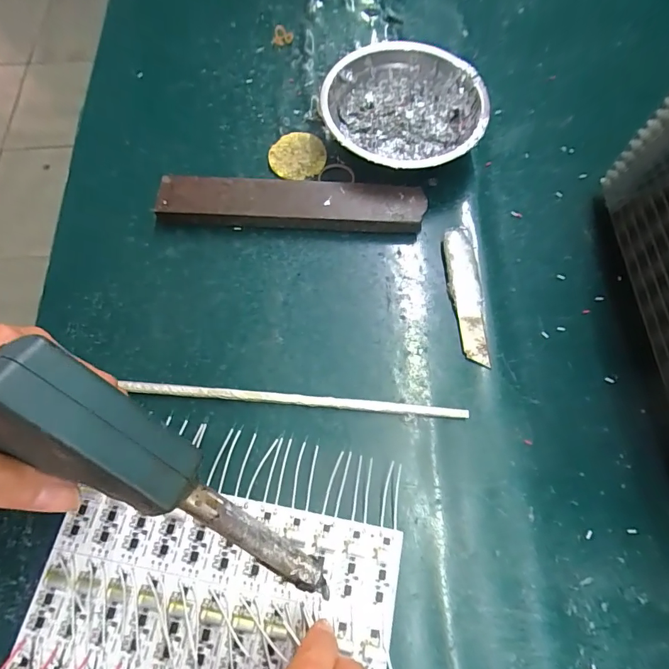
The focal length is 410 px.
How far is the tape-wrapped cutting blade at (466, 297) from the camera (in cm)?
29.1
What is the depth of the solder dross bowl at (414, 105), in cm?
32.1
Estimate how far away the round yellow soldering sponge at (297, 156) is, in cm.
33.4
